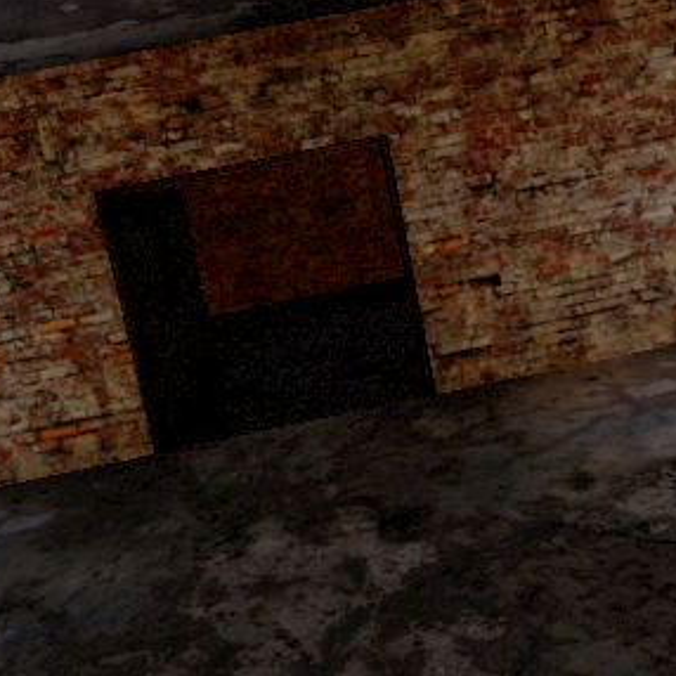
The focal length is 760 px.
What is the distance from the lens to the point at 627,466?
13.9ft

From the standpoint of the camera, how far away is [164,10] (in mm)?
4879

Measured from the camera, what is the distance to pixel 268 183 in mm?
14833

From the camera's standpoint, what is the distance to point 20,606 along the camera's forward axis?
13.5 ft

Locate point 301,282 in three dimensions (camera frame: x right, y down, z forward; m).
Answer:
(-0.72, -1.18, 15.21)

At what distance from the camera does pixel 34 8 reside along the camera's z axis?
4345 millimetres

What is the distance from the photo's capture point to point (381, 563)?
147 inches

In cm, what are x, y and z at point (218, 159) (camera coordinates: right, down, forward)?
(-95, -146, 600)

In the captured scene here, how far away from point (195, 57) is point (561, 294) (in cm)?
356

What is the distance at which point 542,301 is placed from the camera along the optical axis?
632cm

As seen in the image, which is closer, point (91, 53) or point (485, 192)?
point (91, 53)

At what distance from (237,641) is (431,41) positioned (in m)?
4.65

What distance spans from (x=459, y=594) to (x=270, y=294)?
12.2 meters

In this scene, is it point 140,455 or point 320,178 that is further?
point 320,178

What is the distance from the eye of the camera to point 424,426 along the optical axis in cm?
565

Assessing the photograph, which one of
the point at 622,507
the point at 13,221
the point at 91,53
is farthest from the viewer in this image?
the point at 13,221

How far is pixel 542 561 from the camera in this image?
3.45 metres

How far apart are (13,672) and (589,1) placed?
19.6ft

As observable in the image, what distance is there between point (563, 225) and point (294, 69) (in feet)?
8.38

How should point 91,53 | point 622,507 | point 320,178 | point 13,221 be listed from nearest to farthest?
point 622,507
point 91,53
point 13,221
point 320,178

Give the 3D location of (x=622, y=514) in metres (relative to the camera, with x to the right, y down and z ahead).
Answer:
(1.38, 0.84, 3.72)

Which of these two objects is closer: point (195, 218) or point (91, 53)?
point (91, 53)

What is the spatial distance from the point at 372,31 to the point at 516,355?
9.56ft
